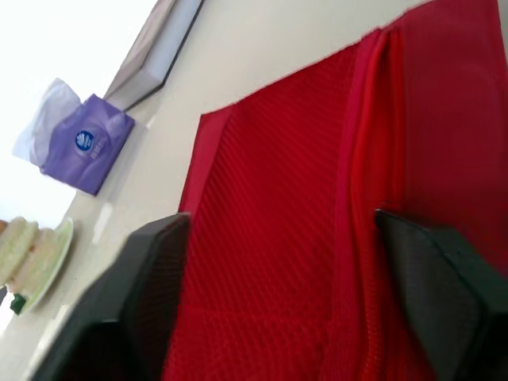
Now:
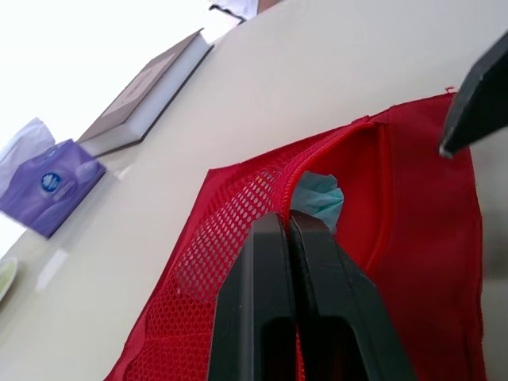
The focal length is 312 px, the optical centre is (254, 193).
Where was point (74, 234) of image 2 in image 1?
[116, 187]
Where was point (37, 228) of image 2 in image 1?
[83, 187]
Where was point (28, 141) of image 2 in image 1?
[55, 103]
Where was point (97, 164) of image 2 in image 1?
[125, 117]
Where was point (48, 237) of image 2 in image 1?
[94, 194]
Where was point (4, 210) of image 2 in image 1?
[49, 174]
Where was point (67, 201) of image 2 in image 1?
[104, 157]
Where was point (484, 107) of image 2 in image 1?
out of view
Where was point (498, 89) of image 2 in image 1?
out of view
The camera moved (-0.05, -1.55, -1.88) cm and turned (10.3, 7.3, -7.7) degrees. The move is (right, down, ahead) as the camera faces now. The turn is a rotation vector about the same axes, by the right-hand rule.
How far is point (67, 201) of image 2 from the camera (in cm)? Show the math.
In image 1: (104, 157)
Lens distortion: small
With the camera's turn undone = (104, 157) rotated by (-10.3, -7.3, 7.7) degrees = (57, 189)
Shift in y = 189 - 201 = -12 px
Pixels from centre = 189 - 193 = -4 px
Depth = (focal length · move down - pixels from centre · move ahead) / shift = (312 · (-1.55) - (-4) · (-1.88)) / (-12) = (-483.6 - 7.52) / (-12) = -491.12 / (-12) = 40.9 cm
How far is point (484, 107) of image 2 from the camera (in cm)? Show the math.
In image 1: out of view, so can't triangulate
Depth by eye ≈ 9.6 cm
